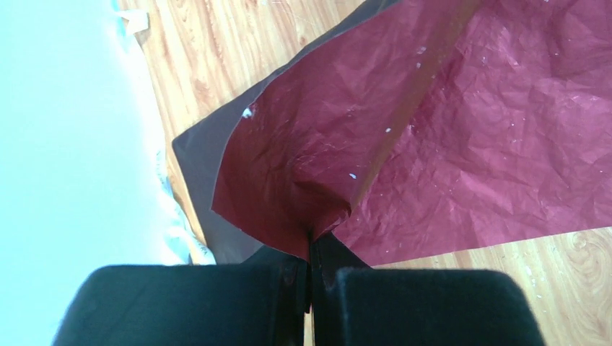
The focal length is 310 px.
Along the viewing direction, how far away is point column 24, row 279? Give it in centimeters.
Approx. 38.4 cm.

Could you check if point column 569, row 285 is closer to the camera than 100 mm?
No.

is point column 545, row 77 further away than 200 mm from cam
Yes.

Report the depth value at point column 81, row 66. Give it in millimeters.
Approx. 508 mm.

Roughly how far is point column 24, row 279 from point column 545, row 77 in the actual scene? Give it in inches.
Approx. 24.2 in.

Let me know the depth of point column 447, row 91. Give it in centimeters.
Approx. 31.5 cm.

